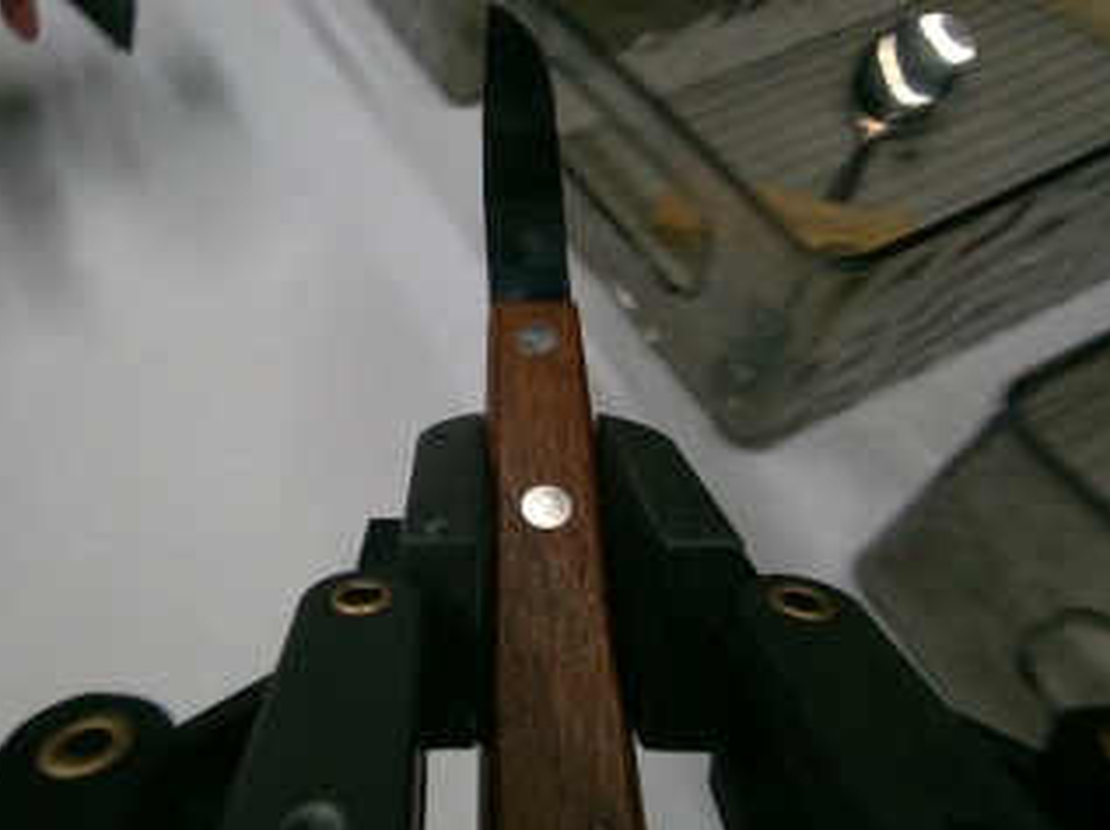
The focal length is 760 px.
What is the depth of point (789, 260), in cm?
15.9
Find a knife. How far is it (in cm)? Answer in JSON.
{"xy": [558, 737], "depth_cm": 6.9}
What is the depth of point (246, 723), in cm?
6.6
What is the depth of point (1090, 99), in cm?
28.2
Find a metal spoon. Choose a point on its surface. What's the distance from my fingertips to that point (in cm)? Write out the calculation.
Where the fingertips would meet: at (521, 464), depth ≈ 11.2 cm
Metal spoon: at (912, 61), depth ≈ 26.8 cm
Forward = object depth - fingertip depth = 26.8 - 11.2 = 15.6 cm
Right of the fingertips ≈ 15.1 cm
Down from the fingertips ≈ -13.4 cm
Straight-line distance = √(forward² + right² + down²) = √(15.6² + 15.1² + (-13.4)²) = 25.5 cm
